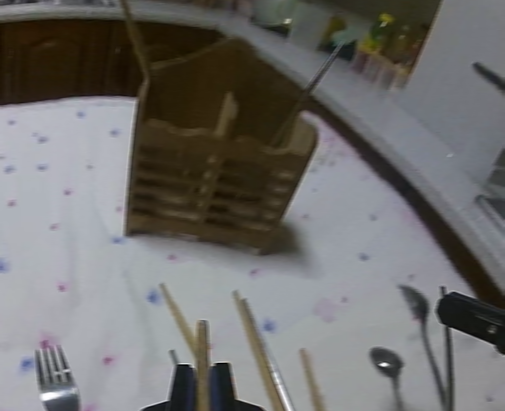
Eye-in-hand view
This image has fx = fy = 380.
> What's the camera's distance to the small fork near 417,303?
15.5 in
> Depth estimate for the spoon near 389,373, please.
11.8 in
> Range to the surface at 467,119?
31.7 in
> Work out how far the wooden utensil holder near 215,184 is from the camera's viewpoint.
12.5 in
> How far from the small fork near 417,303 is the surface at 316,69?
28.9 in
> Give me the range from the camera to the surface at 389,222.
20.1 in
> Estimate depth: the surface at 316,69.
37.7 in
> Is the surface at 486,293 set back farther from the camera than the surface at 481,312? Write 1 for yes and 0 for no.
1
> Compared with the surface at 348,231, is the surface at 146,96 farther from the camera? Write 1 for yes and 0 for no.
0
